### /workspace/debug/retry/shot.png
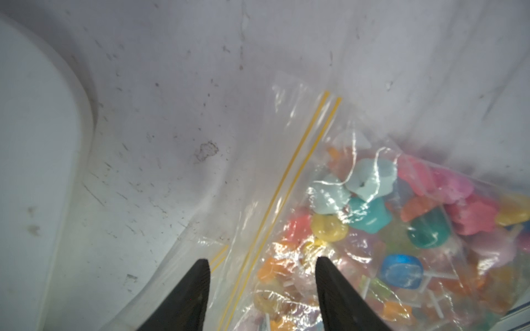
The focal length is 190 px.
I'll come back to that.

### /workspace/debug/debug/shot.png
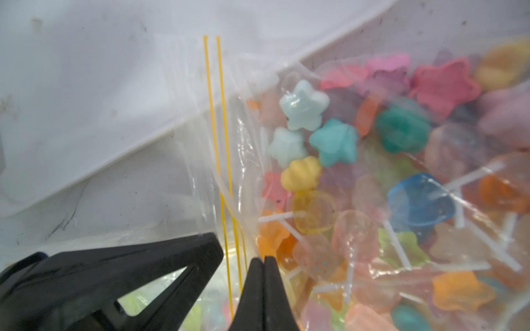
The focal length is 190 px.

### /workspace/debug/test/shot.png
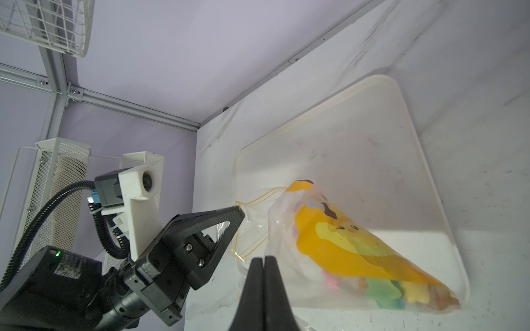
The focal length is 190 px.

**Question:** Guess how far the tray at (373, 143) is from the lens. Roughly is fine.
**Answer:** 258 mm

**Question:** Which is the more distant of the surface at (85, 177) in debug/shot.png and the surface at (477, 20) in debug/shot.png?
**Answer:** the surface at (85, 177) in debug/shot.png

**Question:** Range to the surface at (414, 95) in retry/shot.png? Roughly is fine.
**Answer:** 97 mm

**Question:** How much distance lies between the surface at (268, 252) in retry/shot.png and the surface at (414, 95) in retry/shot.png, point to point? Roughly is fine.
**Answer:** 126 mm

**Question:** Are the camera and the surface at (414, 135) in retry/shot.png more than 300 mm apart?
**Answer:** no

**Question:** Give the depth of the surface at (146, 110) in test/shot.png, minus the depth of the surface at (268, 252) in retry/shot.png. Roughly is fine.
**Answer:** 499 mm

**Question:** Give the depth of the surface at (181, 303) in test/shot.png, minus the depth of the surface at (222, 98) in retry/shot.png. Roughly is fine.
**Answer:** 84 mm

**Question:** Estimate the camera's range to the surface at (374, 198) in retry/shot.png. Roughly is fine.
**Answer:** 109 mm

